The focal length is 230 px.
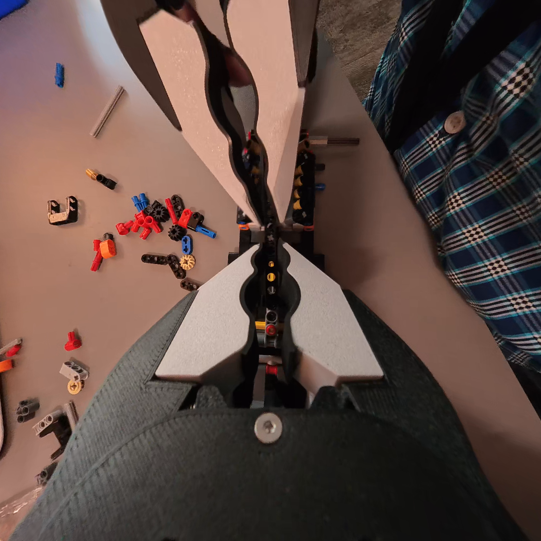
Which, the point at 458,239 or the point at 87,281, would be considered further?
the point at 87,281

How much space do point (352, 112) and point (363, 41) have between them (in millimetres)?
1244

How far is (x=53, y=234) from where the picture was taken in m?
0.217

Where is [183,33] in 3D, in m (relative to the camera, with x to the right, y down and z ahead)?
(-0.037, -0.101, 0.096)

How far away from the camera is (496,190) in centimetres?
11.2

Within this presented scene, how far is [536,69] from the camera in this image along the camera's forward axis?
0.284ft

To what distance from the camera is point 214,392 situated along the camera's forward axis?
0.193 feet

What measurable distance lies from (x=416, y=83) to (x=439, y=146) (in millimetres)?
39

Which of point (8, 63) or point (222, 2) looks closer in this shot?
point (222, 2)

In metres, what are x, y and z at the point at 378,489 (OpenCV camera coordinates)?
(0.019, 0.040, 0.041)

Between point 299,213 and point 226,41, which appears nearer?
point 299,213

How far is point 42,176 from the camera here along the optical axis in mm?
226

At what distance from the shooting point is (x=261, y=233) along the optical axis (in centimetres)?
16.8

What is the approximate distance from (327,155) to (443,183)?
0.084 meters

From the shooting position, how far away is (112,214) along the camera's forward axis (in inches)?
8.22

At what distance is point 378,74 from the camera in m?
0.189

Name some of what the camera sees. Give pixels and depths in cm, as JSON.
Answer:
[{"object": "black beamed lego assembly", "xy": [270, 234], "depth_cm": 14.4}, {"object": "grey bench", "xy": [58, 292], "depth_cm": 20.9}]

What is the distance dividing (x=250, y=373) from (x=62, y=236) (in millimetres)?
245
